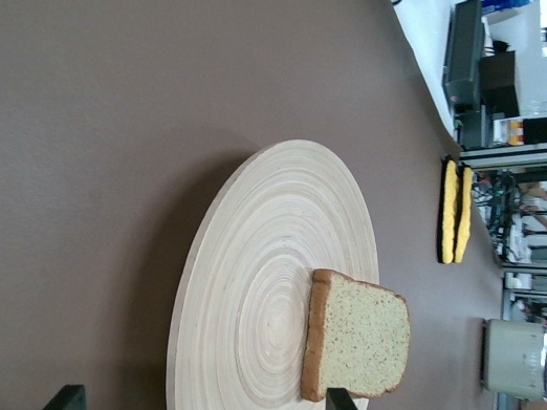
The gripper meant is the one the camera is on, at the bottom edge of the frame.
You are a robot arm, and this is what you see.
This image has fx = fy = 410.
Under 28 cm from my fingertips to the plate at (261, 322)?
yes
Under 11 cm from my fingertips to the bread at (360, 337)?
no
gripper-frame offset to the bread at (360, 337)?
right 13.3 cm, then down 4.8 cm, then forward 22.0 cm
